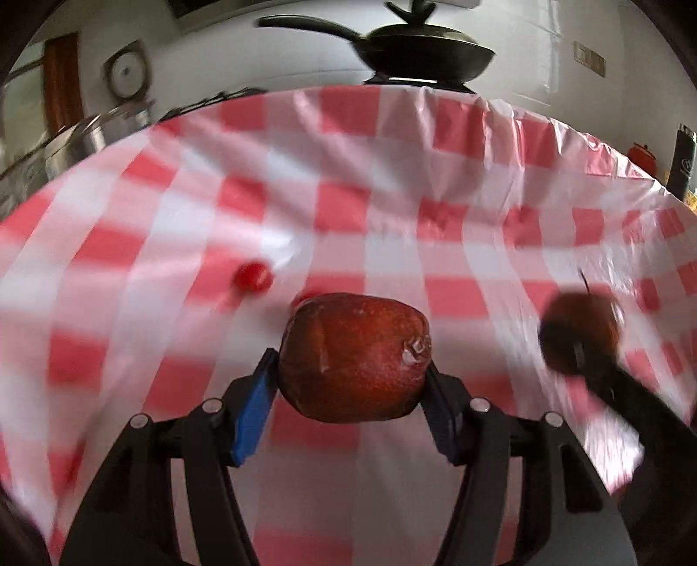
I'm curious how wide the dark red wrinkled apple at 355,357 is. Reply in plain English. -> The span of the dark red wrinkled apple at 355,357 from edge to edge is 5.7 cm.
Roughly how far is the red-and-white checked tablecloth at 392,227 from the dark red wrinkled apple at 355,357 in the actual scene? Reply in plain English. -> The straight-line distance between the red-and-white checked tablecloth at 392,227 and the dark red wrinkled apple at 355,357 is 23.4 cm.
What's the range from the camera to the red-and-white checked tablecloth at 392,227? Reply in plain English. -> The range from the camera to the red-and-white checked tablecloth at 392,227 is 29.7 cm.
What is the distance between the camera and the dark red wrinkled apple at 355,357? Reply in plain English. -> The distance from the camera to the dark red wrinkled apple at 355,357 is 8.7 cm.
